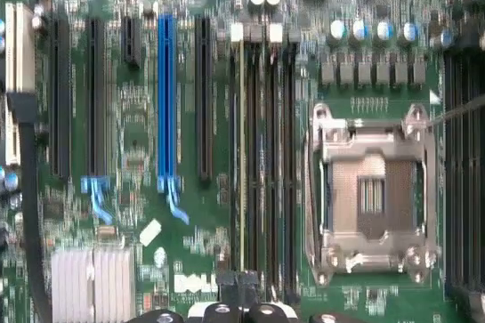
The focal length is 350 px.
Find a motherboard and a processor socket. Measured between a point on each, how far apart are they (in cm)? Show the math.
Motherboard: at (234, 99), depth ≈ 20.0 cm
Processor socket: at (372, 189), depth ≈ 19.9 cm
Difference across the image ≈ 9.4 cm
Depth difference = 20.0 - 19.9 = 0.1 cm
Straight-line distance = √(difference across the image² + depth difference²) = √(9.4² + 0.1²) = 9.4 cm
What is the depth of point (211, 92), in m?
0.20
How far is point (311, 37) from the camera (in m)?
0.20
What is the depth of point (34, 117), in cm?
18.4
